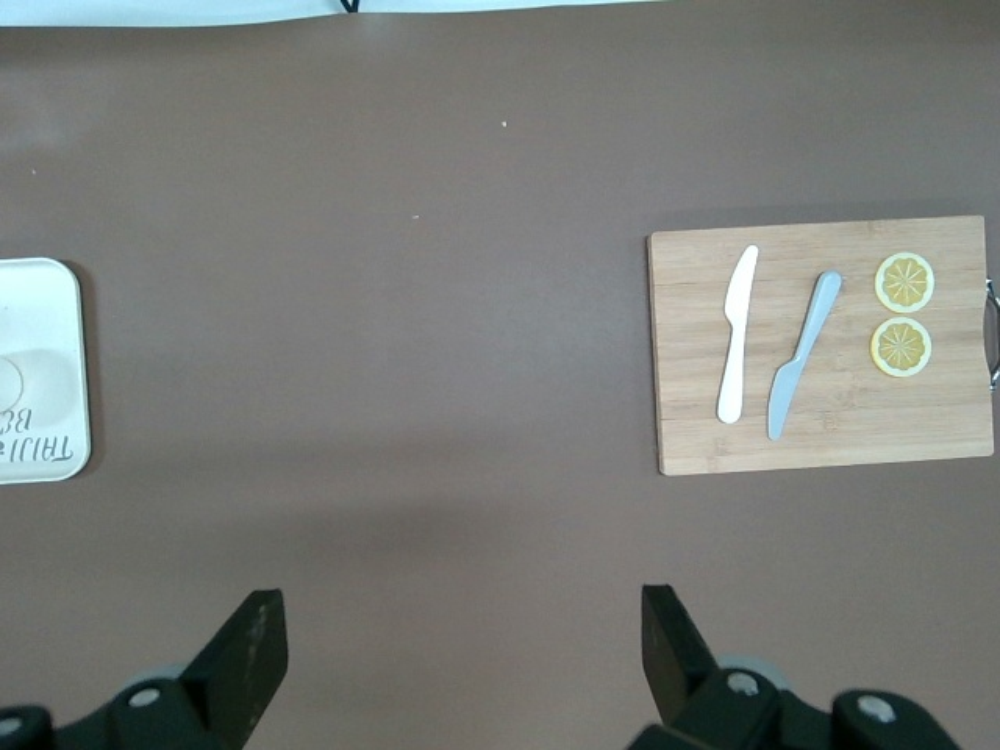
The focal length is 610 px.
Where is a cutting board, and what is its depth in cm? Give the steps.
Pixel: (852, 414)
Edges: (815, 223), (828, 465)
Apparent size = sqrt((828 - 815)^2 + (465 - 223)^2) = 242 px
True size ≈ 23.6 cm
Depth = focal length * true size / apparent size = 610 * 23.6 / 242 = 59.5 cm
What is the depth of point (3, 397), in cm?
59.2
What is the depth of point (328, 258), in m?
0.59
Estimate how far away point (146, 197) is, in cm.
59.5
